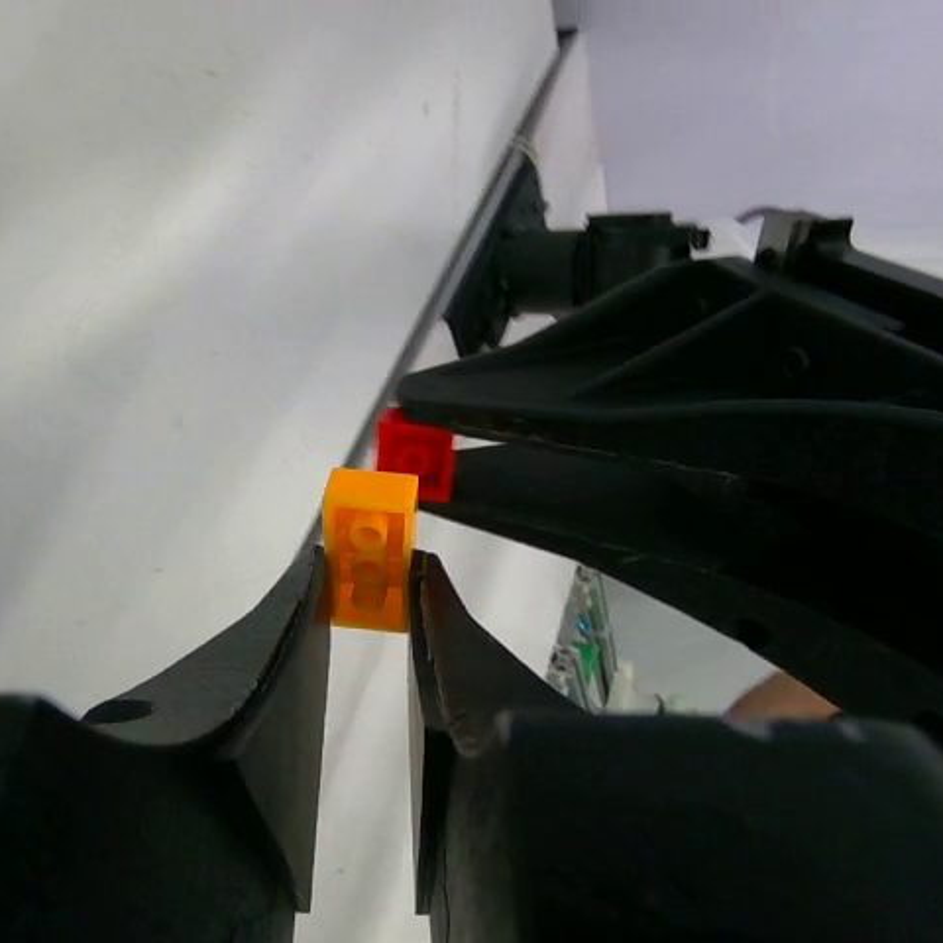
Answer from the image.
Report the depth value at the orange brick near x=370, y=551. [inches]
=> 5.5 inches
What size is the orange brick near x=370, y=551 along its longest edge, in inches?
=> 1.2 inches
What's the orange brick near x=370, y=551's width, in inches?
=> 0.6 inches
